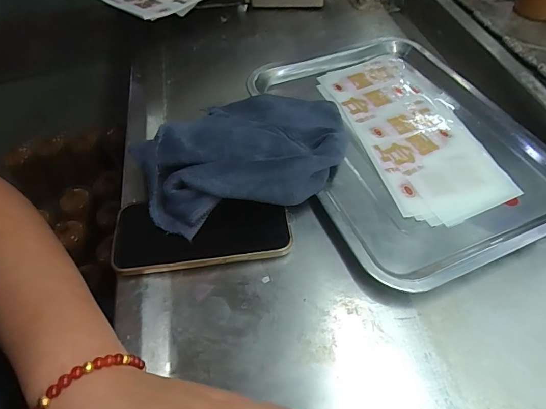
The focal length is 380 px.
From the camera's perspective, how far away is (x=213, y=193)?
0.34 meters

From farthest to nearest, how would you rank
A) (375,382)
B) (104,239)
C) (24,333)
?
(104,239) > (375,382) > (24,333)

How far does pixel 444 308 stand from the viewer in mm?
316

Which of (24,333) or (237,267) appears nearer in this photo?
(24,333)

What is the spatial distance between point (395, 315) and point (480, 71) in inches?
14.69

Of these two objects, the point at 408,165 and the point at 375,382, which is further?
the point at 408,165

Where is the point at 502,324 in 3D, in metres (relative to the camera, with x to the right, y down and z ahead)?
(0.191, 0.099, 0.309)

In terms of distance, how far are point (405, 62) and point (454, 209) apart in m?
0.27

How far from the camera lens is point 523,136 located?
42.5cm

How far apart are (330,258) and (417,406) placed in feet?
0.43

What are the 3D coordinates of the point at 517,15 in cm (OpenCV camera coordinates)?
(38.1, -29.6, 57.3)

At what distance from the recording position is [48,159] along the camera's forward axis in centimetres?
120.3

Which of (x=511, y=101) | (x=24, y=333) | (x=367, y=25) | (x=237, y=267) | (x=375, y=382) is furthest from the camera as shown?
(x=367, y=25)

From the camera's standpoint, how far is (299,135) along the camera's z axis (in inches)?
15.49

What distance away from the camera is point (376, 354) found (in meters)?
0.29

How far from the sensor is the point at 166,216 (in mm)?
354

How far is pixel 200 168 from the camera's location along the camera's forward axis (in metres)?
0.34

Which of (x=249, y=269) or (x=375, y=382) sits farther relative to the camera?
(x=249, y=269)

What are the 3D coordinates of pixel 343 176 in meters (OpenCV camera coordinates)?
(0.076, -0.031, 0.408)

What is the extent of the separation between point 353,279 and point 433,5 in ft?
1.70

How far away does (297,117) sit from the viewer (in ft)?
1.37

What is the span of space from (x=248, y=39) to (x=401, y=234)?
41.6 centimetres

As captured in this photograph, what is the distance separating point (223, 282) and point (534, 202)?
319 mm
